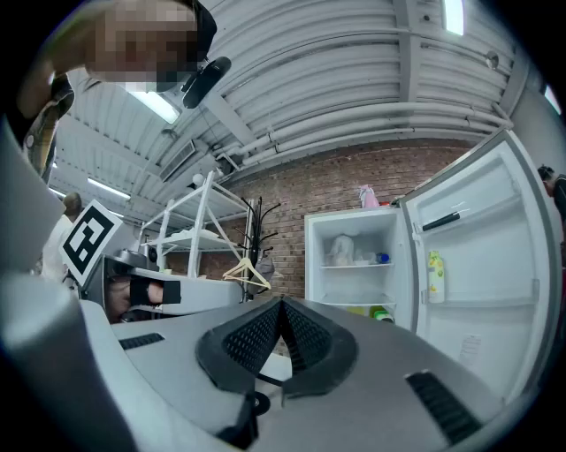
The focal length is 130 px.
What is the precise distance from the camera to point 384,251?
707 millimetres

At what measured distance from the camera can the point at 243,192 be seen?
5.821ft

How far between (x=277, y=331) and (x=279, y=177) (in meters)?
1.646

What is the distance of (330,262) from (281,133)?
1.309 metres

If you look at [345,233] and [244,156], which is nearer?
[345,233]

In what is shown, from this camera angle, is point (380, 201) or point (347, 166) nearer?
point (380, 201)

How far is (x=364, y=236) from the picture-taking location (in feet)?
2.806

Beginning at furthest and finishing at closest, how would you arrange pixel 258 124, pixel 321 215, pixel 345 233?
pixel 258 124
pixel 345 233
pixel 321 215

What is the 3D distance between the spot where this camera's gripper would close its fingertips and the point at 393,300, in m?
0.811

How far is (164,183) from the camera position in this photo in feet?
6.569

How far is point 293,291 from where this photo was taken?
44.74 inches

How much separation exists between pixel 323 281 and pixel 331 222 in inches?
15.89

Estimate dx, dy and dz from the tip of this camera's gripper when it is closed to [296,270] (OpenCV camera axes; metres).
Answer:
(0.132, 0.331, 1.063)

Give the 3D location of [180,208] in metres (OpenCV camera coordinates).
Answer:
(-1.236, -0.235, 1.383)

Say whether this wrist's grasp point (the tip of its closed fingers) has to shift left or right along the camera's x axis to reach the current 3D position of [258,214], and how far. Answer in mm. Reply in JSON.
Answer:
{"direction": "left", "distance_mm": 176}

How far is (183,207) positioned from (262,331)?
1.751 meters

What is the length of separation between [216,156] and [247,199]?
0.776m

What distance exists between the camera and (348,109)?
0.956 metres

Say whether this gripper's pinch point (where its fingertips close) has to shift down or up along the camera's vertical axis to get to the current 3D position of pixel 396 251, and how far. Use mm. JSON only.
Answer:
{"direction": "down", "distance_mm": 60}

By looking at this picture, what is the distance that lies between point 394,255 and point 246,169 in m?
2.005

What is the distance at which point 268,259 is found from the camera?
855 millimetres

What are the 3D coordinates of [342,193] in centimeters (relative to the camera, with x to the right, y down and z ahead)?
(56.9, -32.7, 118.7)

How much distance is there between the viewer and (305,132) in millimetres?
1272

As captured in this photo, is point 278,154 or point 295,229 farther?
point 278,154

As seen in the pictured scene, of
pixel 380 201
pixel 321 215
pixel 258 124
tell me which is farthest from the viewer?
pixel 258 124

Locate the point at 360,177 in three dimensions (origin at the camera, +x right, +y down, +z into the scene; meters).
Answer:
(0.761, -0.504, 1.159)

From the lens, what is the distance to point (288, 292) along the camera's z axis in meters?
1.153
